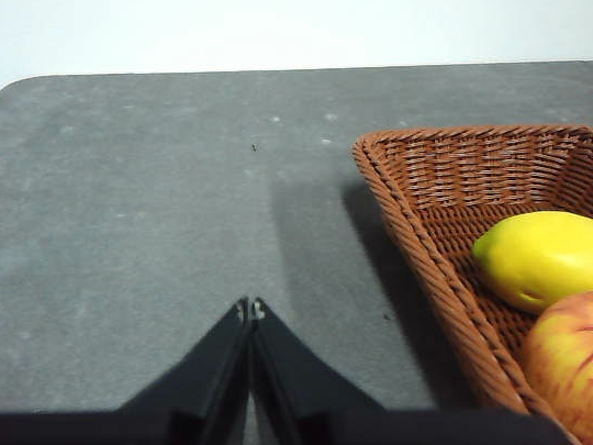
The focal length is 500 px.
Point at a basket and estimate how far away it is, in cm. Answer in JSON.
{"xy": [443, 185], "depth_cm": 39.5}
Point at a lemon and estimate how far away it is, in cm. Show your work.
Pixel: (535, 256)
Opposite edges: (532, 213), (532, 311)
Size in the image = 311 - 213 = 98 px
Actual size ≈ 5.4 cm
Distance from the camera = focal length * actual size / size in the image = 500 * 5.4 / 98 = 27.6 cm
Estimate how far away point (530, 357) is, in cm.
19.6
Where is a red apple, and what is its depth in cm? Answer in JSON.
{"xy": [557, 347], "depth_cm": 18.8}
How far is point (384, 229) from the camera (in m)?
0.387
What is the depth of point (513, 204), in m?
0.397
